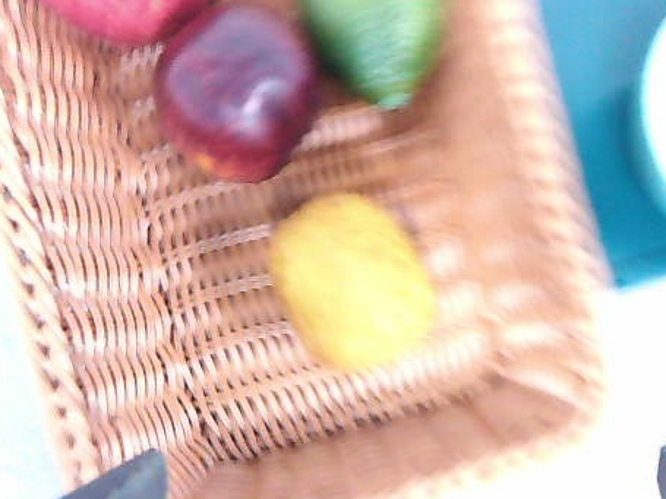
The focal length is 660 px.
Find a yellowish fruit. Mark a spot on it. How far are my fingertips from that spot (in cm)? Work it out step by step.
Where the fingertips would meet: pixel (420, 463), depth ≈ 12.3 cm
Yellowish fruit: pixel (353, 281), depth ≈ 23.7 cm
Ahead = object depth - fingertip depth = 23.7 - 12.3 = 11.4 cm
Right of the fingertips ≈ -2.3 cm
Down from the fingertips ≈ -3.7 cm
Distance = √(ahead² + right² + down²) = √(11.4² + (-2.3)² + (-3.7)²) = 12.2 cm
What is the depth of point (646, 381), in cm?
30.2
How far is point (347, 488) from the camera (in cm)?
24.1
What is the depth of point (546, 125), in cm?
24.5
